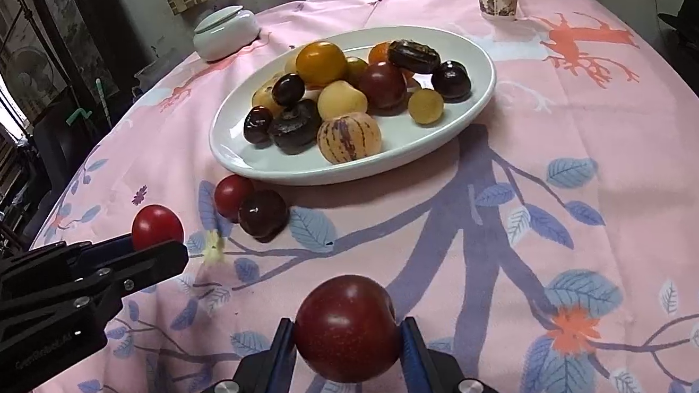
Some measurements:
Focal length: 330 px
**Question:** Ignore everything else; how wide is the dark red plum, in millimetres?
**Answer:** 36 mm

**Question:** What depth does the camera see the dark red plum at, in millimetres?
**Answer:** 103 mm

